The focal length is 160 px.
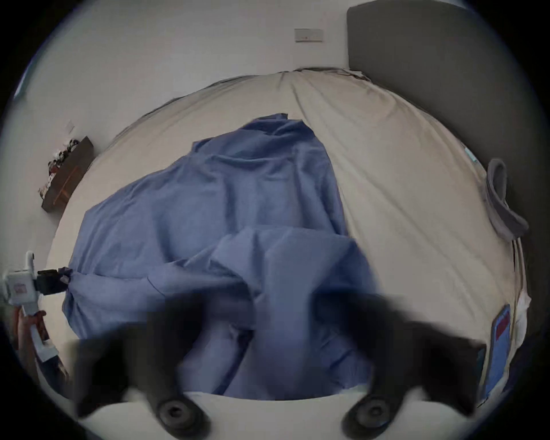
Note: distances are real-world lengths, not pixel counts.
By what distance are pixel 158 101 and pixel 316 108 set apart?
3.799ft

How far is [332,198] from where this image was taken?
0.191 m

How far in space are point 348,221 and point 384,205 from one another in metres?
0.063

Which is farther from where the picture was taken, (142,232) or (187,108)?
(187,108)

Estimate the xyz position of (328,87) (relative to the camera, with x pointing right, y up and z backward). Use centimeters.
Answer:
(22.5, 56.1, -51.5)

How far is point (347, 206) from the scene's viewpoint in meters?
0.187

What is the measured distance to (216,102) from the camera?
491 millimetres

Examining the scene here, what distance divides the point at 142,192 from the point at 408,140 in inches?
23.05

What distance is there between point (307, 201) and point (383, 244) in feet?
0.331

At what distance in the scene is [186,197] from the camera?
0.213 meters

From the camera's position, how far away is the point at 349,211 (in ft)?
0.601

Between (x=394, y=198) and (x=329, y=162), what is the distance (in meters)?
0.109

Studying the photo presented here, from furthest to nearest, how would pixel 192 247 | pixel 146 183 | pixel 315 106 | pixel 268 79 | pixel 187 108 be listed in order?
pixel 268 79 → pixel 187 108 → pixel 315 106 → pixel 146 183 → pixel 192 247

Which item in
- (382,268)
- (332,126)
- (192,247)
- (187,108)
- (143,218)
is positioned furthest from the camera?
(187,108)

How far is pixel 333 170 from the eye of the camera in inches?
8.59

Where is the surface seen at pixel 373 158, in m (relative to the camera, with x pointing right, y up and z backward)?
(0.169, 0.106, -0.234)

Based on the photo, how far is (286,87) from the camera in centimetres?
52.8

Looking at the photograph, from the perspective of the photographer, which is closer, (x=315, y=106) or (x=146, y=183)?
(x=146, y=183)

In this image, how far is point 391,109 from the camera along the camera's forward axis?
380 millimetres

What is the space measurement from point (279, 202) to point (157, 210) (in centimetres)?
18.3

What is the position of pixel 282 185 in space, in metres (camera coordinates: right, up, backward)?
(0.009, 0.044, -0.202)

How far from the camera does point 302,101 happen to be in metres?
0.404

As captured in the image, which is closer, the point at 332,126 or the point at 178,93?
the point at 332,126
